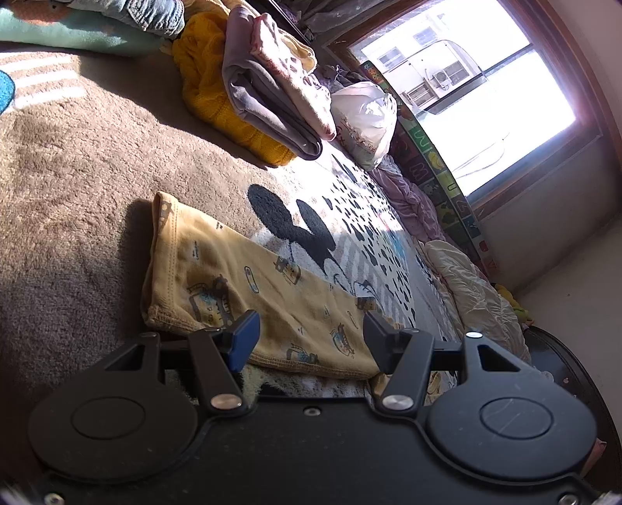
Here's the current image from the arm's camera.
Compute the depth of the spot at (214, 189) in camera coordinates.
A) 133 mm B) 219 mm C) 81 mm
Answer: B)
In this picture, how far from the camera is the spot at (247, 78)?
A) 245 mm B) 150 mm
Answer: A)
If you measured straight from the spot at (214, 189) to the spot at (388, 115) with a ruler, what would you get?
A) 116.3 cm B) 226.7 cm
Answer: A)
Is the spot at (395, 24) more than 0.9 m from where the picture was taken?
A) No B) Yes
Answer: B)
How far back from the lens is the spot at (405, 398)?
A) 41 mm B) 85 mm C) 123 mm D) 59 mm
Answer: D)
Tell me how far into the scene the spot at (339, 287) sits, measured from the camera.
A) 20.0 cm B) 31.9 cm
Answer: B)
